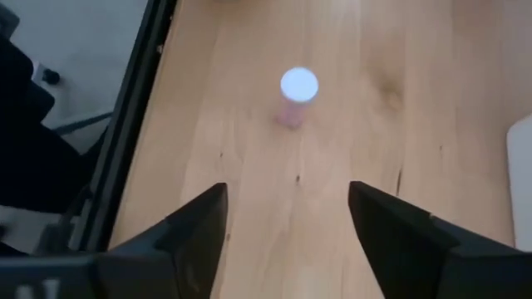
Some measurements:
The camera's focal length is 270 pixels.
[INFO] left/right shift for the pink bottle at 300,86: right by 0.5 in
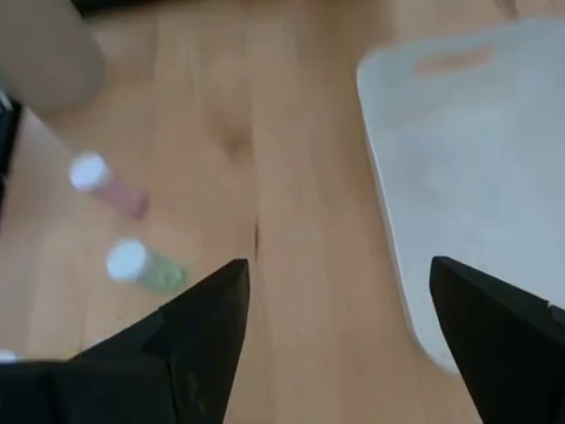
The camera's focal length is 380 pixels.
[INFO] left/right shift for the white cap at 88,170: left by 6.3 in
